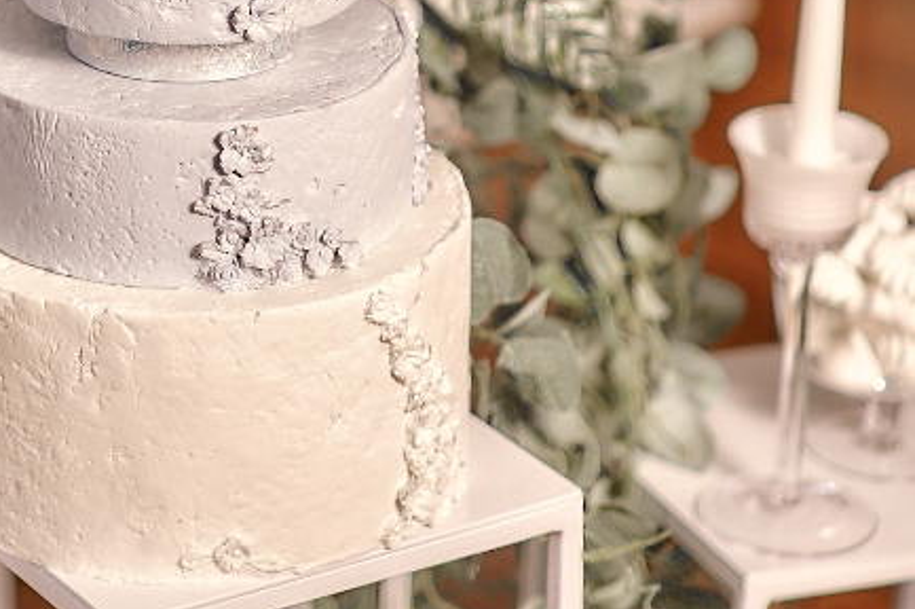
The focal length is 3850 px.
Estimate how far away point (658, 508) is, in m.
1.930
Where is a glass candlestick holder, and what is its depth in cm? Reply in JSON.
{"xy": [791, 250], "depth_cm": 183.4}
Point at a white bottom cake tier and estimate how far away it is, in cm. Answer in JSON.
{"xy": [189, 400], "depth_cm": 161.3}
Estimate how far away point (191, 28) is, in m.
1.622
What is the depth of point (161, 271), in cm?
162.8
